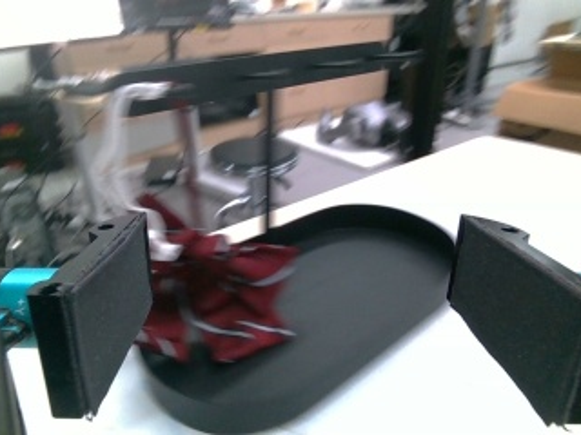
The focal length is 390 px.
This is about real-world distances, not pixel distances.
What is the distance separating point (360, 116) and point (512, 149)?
1943 millimetres

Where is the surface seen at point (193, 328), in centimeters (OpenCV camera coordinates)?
(-7.2, 8.3, 28.7)

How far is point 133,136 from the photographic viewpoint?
1.833 meters

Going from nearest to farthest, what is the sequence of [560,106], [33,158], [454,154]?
[454,154] < [560,106] < [33,158]

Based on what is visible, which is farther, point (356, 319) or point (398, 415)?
point (356, 319)

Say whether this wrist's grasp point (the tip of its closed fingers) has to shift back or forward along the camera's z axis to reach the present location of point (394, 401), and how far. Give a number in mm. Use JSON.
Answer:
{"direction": "forward", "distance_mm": 135}

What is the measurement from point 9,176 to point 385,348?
1.662 m

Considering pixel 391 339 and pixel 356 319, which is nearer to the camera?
pixel 391 339

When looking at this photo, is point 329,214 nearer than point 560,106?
Yes

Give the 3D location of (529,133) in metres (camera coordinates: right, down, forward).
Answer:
(0.984, -0.350, 1.698)

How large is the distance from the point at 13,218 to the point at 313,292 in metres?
1.417

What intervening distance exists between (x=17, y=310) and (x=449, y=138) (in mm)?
3405

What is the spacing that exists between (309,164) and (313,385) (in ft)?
7.765

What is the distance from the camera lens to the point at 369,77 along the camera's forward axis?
141.69 inches

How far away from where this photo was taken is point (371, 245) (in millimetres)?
411

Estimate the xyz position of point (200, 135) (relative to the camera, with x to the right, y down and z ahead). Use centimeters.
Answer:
(-67.9, -62.1, 291.0)

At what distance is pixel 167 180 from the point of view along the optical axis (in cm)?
225.0

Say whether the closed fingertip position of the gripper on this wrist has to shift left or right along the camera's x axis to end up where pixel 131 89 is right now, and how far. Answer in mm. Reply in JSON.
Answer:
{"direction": "left", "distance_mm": 89}

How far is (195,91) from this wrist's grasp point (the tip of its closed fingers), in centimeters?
16.8

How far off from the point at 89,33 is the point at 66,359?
67.25 inches

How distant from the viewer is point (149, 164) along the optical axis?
2486 millimetres

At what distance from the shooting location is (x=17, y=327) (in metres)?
0.068

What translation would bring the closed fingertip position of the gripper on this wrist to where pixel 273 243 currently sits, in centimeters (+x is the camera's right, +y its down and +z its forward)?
(-1.9, 1.9, 27.2)

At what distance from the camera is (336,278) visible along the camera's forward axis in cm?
36.4

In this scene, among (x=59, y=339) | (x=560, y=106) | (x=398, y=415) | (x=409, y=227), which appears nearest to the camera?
(x=59, y=339)

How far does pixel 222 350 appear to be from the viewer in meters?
0.273

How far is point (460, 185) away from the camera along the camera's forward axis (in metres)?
0.558
